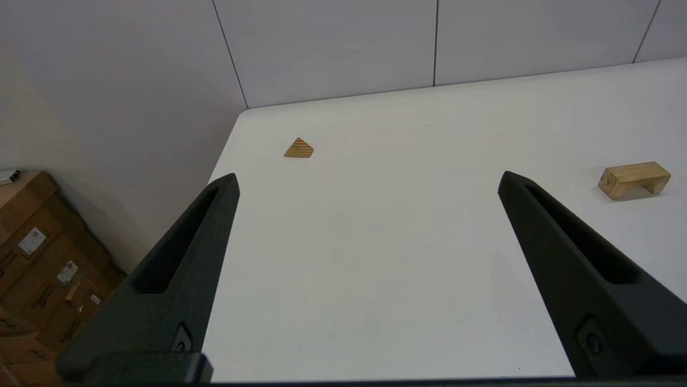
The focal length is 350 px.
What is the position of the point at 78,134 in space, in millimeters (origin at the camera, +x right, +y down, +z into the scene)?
(-616, -146, 782)

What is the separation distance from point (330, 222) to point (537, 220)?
36.5 cm

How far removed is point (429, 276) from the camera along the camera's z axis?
14.85 inches

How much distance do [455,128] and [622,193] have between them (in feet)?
0.847

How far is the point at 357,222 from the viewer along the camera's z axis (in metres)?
0.451

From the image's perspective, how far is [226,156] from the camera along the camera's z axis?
610 millimetres

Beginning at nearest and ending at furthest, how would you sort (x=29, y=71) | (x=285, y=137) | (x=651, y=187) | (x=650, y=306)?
(x=650, y=306)
(x=651, y=187)
(x=285, y=137)
(x=29, y=71)

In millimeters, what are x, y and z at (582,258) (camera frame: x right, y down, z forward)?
(55, 14, 82)

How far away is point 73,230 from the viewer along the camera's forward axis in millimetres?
988

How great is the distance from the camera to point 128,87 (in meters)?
0.713

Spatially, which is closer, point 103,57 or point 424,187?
point 424,187

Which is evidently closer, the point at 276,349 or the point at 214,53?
the point at 276,349

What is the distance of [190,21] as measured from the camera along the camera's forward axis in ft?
2.087

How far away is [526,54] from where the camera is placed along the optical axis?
692mm

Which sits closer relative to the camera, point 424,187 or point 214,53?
point 424,187

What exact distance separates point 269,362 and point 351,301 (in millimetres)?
98

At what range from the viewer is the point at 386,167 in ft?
1.752

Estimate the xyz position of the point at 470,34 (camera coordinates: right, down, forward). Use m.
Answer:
(0.234, -0.316, 0.665)

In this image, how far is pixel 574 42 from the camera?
0.679m

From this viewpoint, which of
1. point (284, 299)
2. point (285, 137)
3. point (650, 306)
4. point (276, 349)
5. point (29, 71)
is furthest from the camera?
point (29, 71)

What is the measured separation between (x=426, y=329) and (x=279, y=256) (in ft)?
0.627

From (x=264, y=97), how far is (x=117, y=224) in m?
0.674

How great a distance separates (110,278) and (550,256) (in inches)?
53.45
